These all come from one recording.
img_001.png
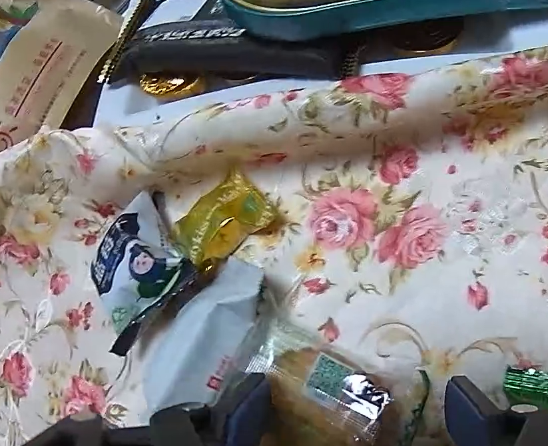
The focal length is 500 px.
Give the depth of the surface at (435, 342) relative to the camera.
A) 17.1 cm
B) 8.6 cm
A
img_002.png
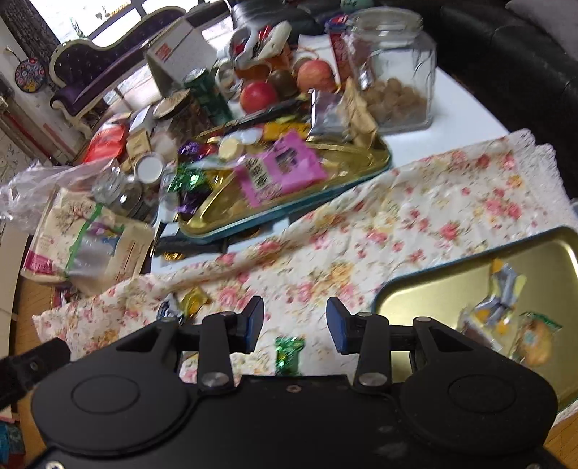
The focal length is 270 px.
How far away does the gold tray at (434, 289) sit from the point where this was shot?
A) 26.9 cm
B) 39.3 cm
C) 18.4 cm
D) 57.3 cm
A
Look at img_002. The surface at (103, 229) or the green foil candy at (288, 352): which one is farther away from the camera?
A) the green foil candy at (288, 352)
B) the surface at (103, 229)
B
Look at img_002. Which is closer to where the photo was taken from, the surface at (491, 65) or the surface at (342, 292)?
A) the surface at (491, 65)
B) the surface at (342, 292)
B
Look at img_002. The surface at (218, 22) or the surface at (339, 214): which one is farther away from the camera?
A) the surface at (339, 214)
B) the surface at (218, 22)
B
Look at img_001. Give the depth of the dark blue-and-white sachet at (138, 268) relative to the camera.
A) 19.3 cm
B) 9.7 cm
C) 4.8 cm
A
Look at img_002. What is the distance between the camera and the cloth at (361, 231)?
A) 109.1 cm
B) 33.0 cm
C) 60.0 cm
B
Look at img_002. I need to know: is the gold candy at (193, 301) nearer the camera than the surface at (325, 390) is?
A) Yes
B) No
B
